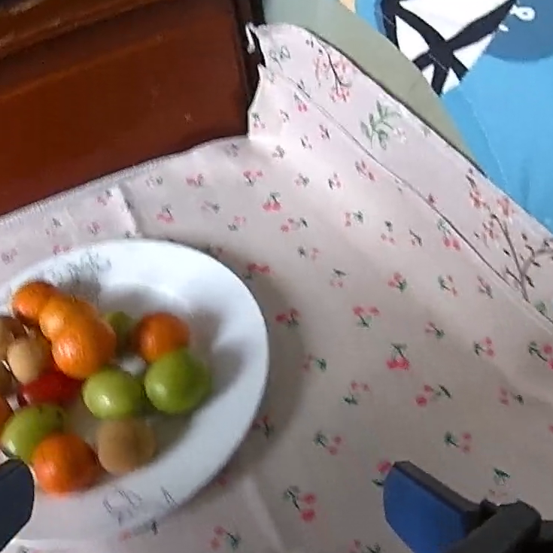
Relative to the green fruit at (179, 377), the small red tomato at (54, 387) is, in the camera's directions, 3 in left, 0 in down and 1 in forward.
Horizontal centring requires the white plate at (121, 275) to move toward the right.
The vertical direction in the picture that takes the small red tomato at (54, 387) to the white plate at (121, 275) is up.
